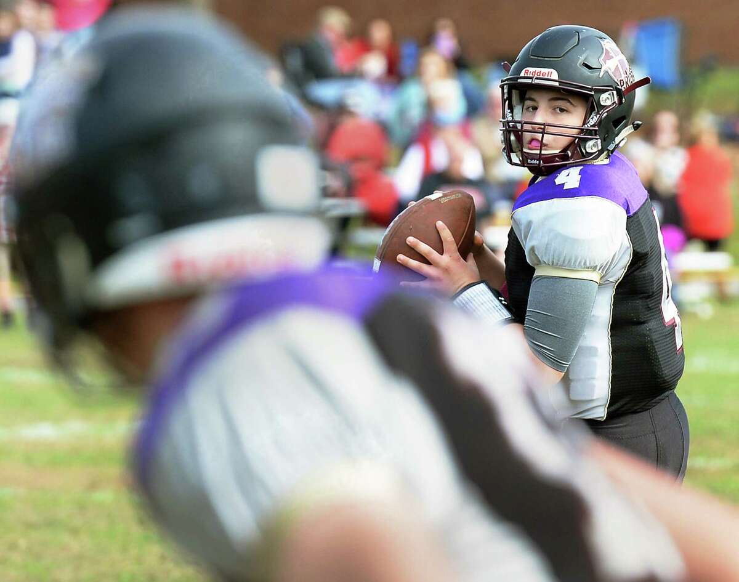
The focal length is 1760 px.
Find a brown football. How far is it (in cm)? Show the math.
Position in the image: (426, 230)
Opposite edges: (374, 265), (473, 201)
Size in pixels = √((473 − 374)² + (265 − 201)²) = 118 px
True size ≈ 26.1 cm
Distance = focal length × true size ÷ size in pixels = 1760 × 26.1 ÷ 118 = 389.3 cm
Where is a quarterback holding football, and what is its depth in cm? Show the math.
Position in the image: (582, 247)
Opposite edges: (542, 33), (623, 447)
Size in pixels = √((623 − 542)² + (447 − 33)²) = 422 px
True size ≈ 91.5 cm
Distance = focal length × true size ÷ size in pixels = 1760 × 91.5 ÷ 422 = 381.6 cm
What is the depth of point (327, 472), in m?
2.148
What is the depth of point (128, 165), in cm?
227.7
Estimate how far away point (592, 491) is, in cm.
233.5
